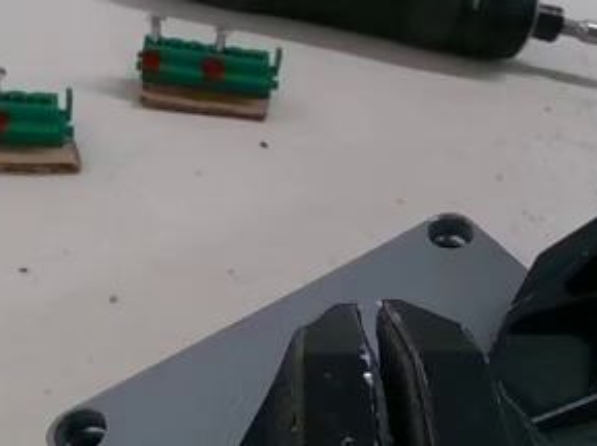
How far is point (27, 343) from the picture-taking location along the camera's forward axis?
0.621ft

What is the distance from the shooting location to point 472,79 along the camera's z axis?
1.113 feet

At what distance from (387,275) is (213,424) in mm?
34

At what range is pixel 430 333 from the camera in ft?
0.283

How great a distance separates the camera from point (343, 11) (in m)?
0.333

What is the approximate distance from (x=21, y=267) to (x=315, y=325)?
0.134m

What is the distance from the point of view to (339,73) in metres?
0.320

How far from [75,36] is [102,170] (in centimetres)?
7.8

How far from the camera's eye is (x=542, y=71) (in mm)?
359

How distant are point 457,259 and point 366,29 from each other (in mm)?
234

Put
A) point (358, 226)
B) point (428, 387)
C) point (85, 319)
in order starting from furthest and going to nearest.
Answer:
1. point (358, 226)
2. point (85, 319)
3. point (428, 387)

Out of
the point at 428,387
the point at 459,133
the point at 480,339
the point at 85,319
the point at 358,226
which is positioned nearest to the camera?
the point at 428,387

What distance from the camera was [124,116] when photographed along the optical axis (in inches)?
10.51

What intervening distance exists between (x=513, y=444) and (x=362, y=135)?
0.227 m

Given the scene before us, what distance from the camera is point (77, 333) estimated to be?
0.195 m

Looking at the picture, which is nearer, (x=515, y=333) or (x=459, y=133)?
(x=515, y=333)

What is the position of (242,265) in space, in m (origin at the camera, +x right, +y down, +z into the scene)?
(-0.015, 0.012, 0.224)

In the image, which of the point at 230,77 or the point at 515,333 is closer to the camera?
the point at 515,333

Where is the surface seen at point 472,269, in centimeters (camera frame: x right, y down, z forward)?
(2.6, 0.7, 12.0)

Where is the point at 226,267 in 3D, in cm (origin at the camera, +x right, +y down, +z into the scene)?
(-2.0, 1.2, 22.2)

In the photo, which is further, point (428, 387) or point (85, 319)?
point (85, 319)

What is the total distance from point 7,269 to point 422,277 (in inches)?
4.90

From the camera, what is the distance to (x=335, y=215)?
0.820ft
